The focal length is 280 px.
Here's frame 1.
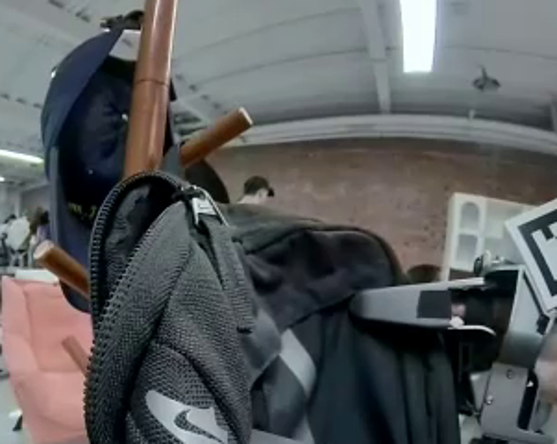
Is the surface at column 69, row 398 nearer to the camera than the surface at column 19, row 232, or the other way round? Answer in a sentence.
Of the surface at column 19, row 232 and the surface at column 69, row 398, nearest the camera position is the surface at column 69, row 398.
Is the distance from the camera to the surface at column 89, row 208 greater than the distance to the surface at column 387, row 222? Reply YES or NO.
NO
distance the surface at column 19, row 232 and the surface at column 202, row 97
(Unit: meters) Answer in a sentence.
Taking depth into account, the surface at column 19, row 232 and the surface at column 202, row 97 are 3.85 meters apart.
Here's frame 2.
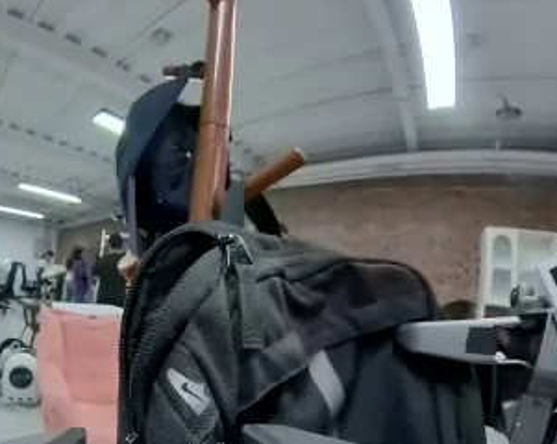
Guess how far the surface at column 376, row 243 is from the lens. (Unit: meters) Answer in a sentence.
The estimated depth of the surface at column 376, row 243 from the camera is 3.32 meters.
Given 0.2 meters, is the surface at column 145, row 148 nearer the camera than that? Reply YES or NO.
NO
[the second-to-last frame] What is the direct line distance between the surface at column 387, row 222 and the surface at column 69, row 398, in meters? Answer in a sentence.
The actual distance between the surface at column 387, row 222 and the surface at column 69, row 398 is close to 3.22 meters.
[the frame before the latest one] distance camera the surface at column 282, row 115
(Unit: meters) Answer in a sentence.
Relative to the camera, the surface at column 282, row 115 sits at a depth of 3.74 meters.
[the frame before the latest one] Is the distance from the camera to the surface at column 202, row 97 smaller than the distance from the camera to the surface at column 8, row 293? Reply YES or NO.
NO
